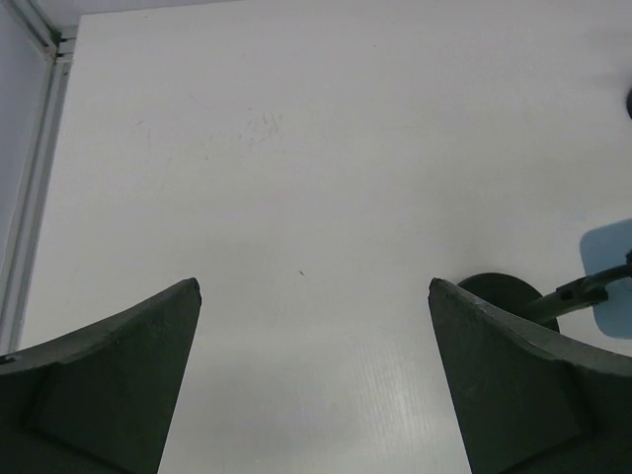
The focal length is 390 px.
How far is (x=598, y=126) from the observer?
472mm

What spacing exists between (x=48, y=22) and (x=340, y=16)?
432 mm

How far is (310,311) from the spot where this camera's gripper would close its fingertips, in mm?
252

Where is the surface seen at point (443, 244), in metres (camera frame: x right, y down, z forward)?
(0.137, 0.001, 0.420)

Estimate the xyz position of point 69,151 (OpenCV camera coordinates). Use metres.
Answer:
(-0.311, -0.115, 0.480)

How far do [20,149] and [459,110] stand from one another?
58.5cm

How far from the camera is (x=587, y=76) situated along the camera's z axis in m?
0.502

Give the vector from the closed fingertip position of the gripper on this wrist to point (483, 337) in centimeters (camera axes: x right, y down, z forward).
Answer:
(4.5, 0.8, -4.8)

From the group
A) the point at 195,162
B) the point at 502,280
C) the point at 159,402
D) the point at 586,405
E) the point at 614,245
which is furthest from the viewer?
the point at 195,162

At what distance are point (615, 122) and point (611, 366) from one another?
0.544 meters

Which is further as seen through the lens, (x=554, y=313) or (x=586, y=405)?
(x=554, y=313)

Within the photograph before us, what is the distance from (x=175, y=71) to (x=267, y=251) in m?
0.298

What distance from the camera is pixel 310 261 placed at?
1.367 ft

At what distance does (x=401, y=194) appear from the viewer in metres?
0.444

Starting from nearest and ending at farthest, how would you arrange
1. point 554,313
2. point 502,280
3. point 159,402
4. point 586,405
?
point 586,405 → point 159,402 → point 554,313 → point 502,280

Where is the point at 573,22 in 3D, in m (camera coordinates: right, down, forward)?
(0.359, -0.311, 0.539)

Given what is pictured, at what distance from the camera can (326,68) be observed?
51.8 centimetres

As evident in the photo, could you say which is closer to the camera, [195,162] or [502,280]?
[502,280]

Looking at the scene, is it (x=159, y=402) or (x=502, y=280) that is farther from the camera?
(x=502, y=280)

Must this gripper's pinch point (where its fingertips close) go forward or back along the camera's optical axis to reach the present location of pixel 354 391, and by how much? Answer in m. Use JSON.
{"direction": "forward", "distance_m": 0.217}

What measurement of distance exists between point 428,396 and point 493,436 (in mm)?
290

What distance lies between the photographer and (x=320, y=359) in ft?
1.240

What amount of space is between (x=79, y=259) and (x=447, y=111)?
1.542 ft

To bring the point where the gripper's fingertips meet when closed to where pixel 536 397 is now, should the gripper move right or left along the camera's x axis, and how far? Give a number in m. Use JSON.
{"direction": "right", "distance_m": 0.046}

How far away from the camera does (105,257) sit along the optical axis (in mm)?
425

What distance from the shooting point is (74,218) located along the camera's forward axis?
444 millimetres

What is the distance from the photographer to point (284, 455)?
34.8cm
